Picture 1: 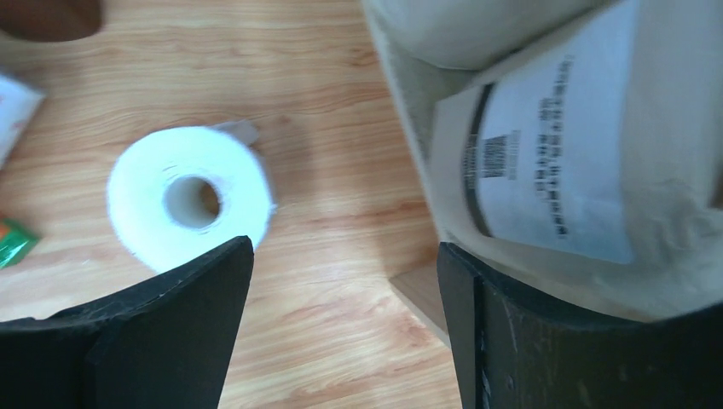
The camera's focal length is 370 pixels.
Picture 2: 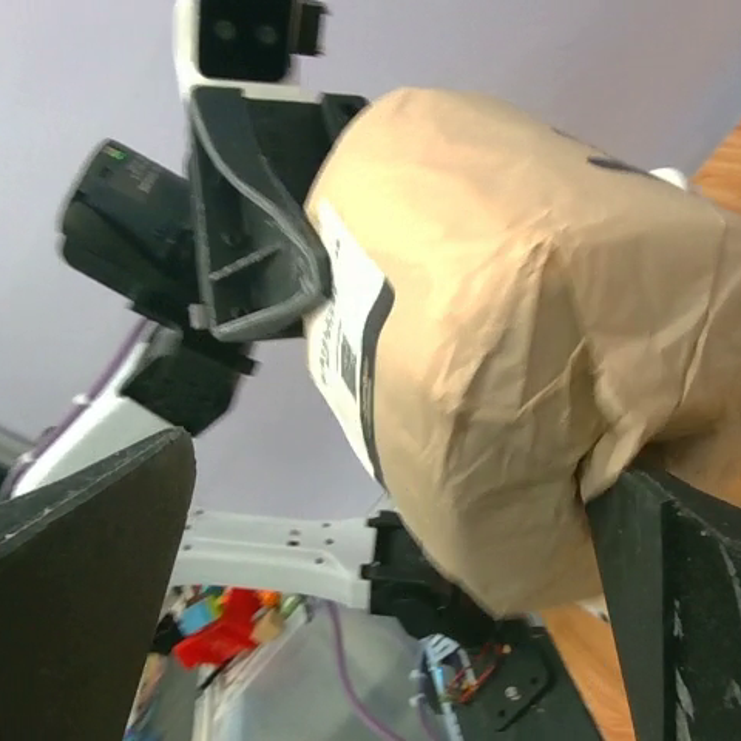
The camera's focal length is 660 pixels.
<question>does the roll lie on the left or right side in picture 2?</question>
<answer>Right.</answer>
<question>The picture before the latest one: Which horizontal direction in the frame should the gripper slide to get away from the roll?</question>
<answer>Right.</answer>
